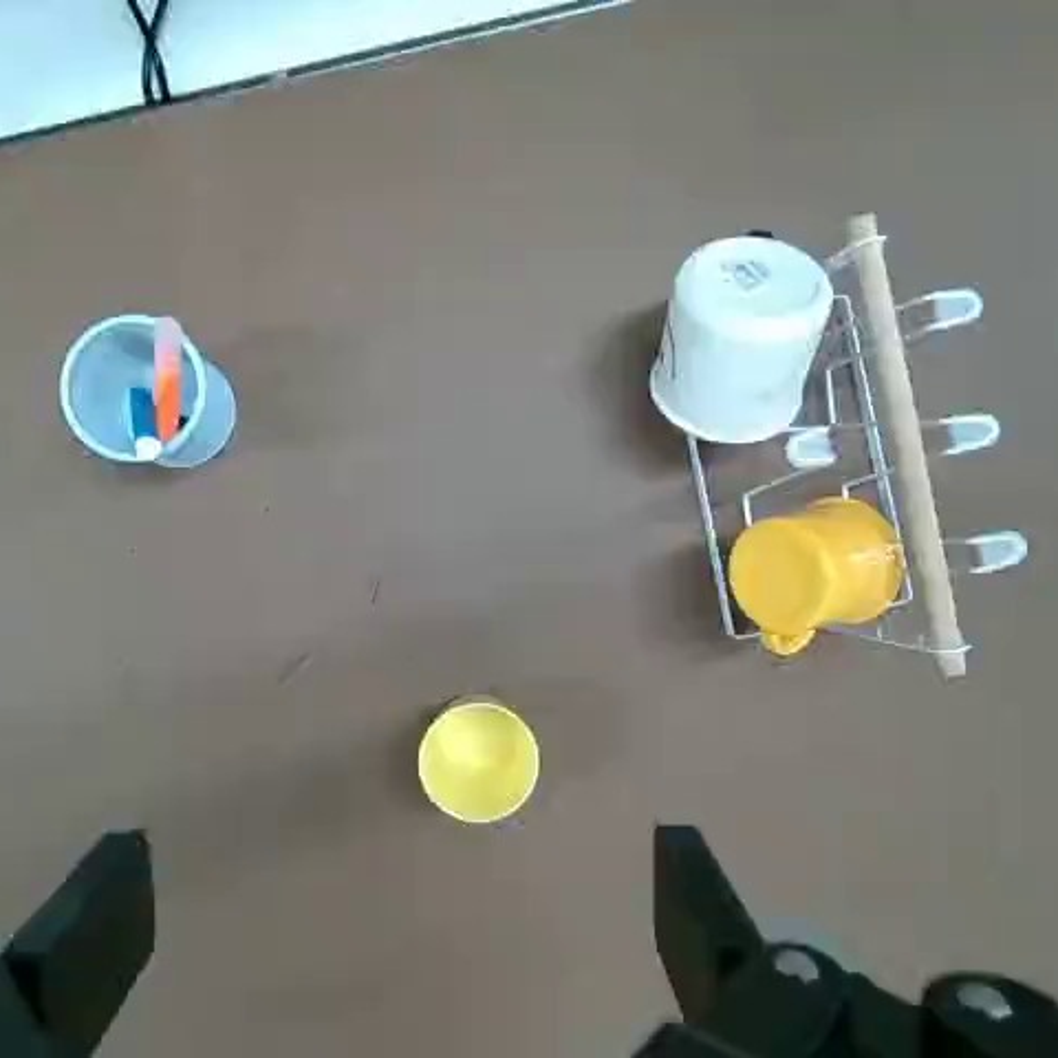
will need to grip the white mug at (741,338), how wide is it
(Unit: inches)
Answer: 3.4
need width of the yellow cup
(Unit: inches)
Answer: 3.1
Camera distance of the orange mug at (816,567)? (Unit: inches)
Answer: 18.0
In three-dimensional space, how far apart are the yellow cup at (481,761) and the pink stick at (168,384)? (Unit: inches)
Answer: 12.6
